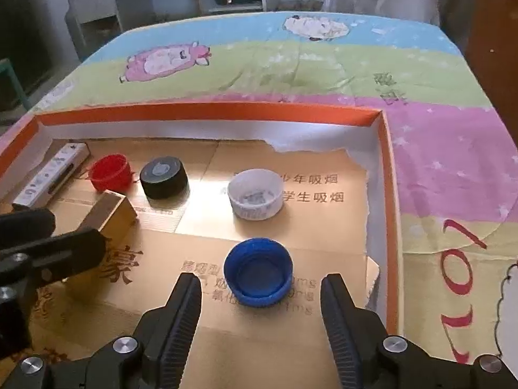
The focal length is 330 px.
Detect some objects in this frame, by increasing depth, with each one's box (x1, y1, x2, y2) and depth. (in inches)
blue bottle cap: [224, 238, 293, 307], 5.8 in
white bottle cap: [227, 169, 283, 221], 7.0 in
black bottle cap: [140, 156, 188, 200], 7.6 in
red bottle cap: [89, 154, 132, 192], 8.3 in

